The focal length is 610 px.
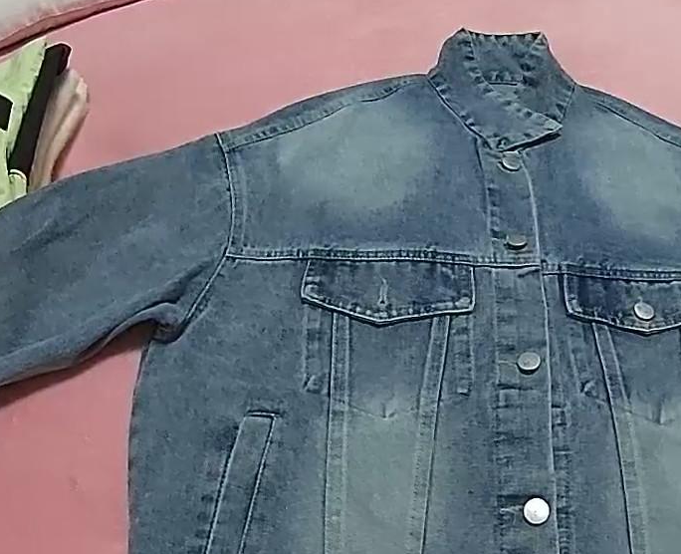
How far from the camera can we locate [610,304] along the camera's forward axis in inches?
17.72

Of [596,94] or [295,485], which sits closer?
[295,485]

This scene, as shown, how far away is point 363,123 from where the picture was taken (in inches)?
23.21

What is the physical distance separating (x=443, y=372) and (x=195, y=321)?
19.5cm

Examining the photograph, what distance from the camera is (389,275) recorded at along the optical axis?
47.9cm

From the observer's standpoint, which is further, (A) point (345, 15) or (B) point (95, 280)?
(A) point (345, 15)

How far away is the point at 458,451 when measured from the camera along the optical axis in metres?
0.39

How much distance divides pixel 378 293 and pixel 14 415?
312 millimetres

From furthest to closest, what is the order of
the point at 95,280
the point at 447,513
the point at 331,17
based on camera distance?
the point at 331,17
the point at 95,280
the point at 447,513

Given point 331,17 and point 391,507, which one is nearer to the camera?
point 391,507

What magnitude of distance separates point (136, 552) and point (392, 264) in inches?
11.30

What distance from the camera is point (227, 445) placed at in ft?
1.34

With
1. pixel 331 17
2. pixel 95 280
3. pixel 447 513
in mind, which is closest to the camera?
pixel 447 513

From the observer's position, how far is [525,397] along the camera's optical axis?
0.41 metres

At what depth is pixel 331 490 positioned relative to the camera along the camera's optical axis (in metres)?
0.38

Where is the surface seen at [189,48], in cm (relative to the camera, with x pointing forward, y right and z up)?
(74.0, -19.6, 30.2)

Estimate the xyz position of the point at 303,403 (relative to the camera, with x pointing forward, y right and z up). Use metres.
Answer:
(0.423, -0.027, -0.087)

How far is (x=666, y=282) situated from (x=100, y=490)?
47.2 cm

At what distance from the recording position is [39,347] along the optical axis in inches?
17.82

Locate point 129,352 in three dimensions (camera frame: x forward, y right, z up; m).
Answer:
(0.463, -0.167, -0.052)

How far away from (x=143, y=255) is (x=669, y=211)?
0.47 metres

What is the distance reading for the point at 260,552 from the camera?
363mm

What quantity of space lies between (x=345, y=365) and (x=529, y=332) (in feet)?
0.45
